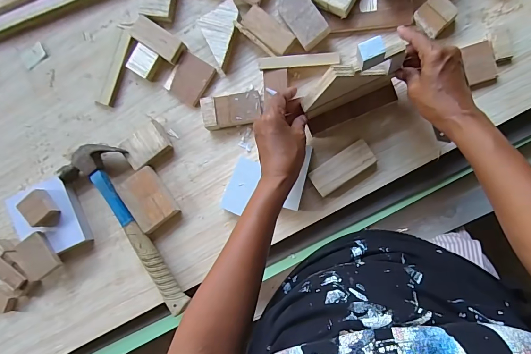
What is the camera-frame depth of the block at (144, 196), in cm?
50.7
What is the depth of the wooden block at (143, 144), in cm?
50.3
